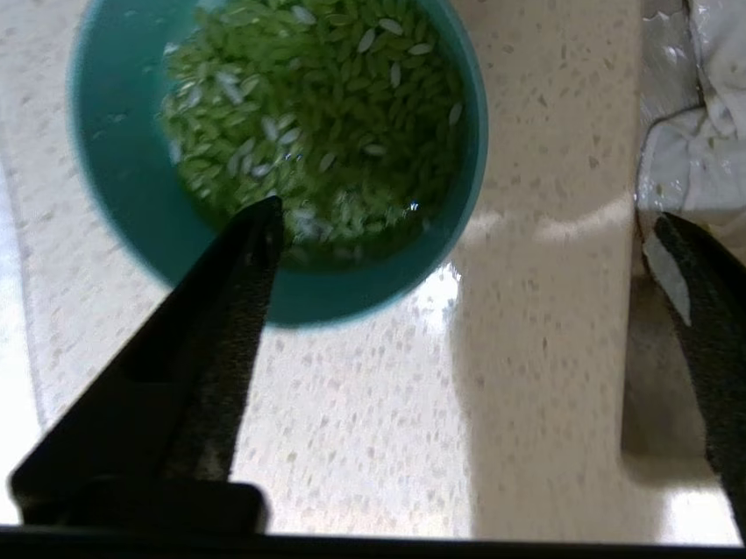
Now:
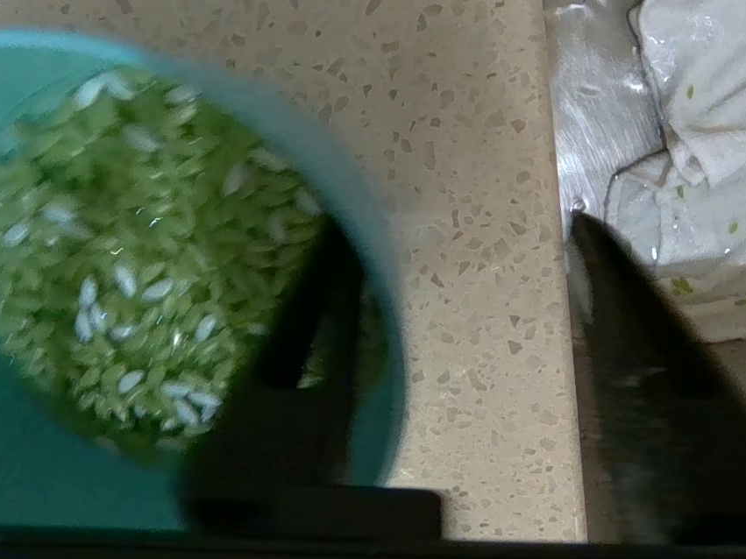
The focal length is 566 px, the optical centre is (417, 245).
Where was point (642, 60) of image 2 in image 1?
[689, 22]
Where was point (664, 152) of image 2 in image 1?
[701, 107]
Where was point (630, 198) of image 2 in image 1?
[666, 146]
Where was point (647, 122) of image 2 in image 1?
[685, 83]
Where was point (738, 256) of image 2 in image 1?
out of view
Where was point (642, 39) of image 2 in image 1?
[692, 4]
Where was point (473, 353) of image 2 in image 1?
[563, 160]
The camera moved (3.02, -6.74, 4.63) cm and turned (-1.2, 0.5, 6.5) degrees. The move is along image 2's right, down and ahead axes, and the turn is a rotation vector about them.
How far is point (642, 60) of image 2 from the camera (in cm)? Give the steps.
Match in image 1: (689, 22)
Lens distortion: small
Without the rotation = (689, 22) rotated by (1.2, -0.5, -6.5) degrees = (658, -20)
Disparity in y = -20 - 60 = -80 px
Pixels from centre = -20 - 245 = -265 px
Depth = (focal length × move down - pixels from centre × move ahead) / disparity = (566 × (-6.74) - (-265) × 4.63) / (-80) = (-3814.84 - (-1226.95)) / (-80) = -2587.89 / (-80) = 32.3 cm
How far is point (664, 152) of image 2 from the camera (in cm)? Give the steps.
Match in image 1: (701, 107)
Lens distortion: small
Without the rotation = (701, 107) rotated by (1.2, -0.5, -6.5) degrees = (678, 64)
Disparity in y = 64 - 152 = -88 px
Pixels from centre = 64 - 245 = -181 px
Depth = (focal length × move down - pixels from centre × move ahead) / disparity = (566 × (-6.74) - (-181) × 4.63) / (-88) = (-3814.84 - (-838.03)) / (-88) = -2976.81 / (-88) = 33.8 cm
